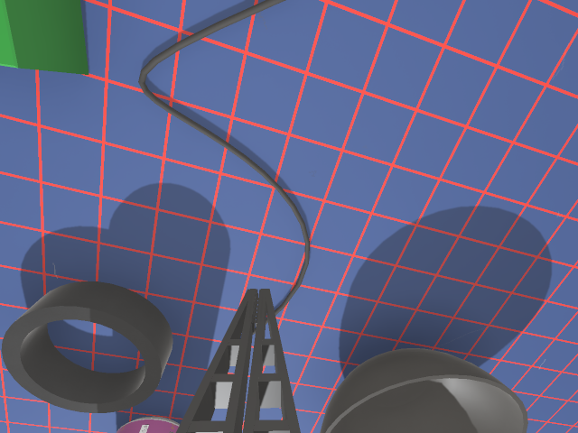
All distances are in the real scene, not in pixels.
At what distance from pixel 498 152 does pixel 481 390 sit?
17.6cm

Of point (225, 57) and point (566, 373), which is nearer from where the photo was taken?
point (225, 57)

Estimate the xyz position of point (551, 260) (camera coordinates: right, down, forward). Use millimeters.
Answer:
(186, 31, 204)

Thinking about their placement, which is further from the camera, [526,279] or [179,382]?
[179,382]

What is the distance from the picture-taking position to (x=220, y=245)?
185 millimetres

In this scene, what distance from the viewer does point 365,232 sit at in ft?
0.613

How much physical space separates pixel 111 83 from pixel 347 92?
12.1cm

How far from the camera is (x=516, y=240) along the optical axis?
196 millimetres

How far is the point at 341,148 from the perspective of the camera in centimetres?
16.5

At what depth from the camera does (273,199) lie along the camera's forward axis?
0.573 ft

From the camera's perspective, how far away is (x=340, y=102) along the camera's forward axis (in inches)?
6.09

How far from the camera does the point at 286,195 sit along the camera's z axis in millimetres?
171

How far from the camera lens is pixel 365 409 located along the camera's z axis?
0.819ft

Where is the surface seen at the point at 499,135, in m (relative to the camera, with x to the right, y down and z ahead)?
(0.122, -0.047, 0.167)

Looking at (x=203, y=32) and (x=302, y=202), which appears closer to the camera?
(x=203, y=32)

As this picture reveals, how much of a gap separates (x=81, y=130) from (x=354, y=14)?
0.498 feet

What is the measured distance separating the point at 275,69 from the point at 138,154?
0.289ft
